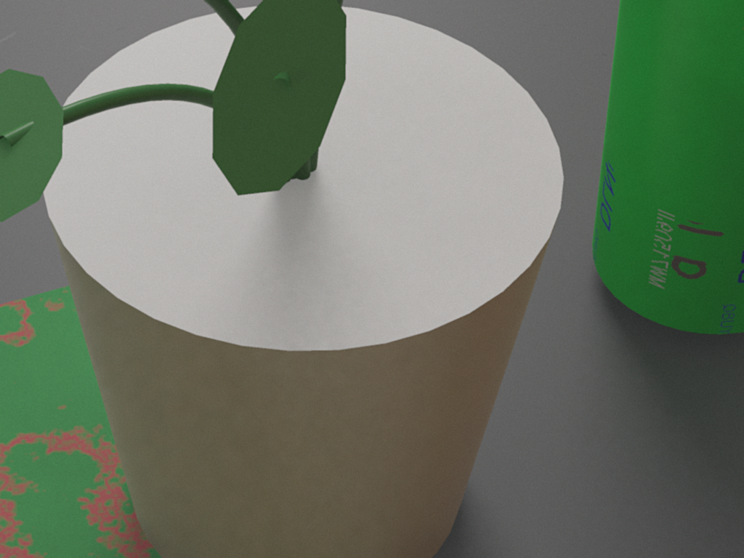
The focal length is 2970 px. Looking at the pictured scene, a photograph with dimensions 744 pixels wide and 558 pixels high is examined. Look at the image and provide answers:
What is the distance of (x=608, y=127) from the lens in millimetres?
830

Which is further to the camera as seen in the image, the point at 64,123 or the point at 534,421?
the point at 534,421

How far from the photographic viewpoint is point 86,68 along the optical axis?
36.58 inches

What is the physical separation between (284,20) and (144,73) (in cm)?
17.2

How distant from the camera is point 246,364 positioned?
686mm

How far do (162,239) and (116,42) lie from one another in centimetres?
24.5

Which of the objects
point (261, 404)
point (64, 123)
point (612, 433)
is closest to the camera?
point (64, 123)

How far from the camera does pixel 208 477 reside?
731mm

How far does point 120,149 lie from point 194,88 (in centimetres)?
5.6

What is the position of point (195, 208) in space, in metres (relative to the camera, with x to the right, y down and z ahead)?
(-0.043, -0.017, 0.713)

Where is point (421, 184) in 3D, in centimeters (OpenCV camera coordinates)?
(1.2, -2.3, 72.2)

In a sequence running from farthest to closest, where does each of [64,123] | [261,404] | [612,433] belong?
[612,433] > [261,404] > [64,123]

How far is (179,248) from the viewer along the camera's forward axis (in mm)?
703

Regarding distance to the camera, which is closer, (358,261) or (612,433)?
(358,261)

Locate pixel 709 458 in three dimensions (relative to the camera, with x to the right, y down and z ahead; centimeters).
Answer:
(9.3, 4.9, 81.7)

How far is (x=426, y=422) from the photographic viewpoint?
72.0cm

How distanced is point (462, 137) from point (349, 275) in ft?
0.188

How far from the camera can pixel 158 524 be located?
76.9 cm

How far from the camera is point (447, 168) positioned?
0.727 meters

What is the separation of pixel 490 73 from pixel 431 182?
0.148ft

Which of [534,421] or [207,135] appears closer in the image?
[207,135]

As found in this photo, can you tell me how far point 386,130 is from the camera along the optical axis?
73.6 centimetres

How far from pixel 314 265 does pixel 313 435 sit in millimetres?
41
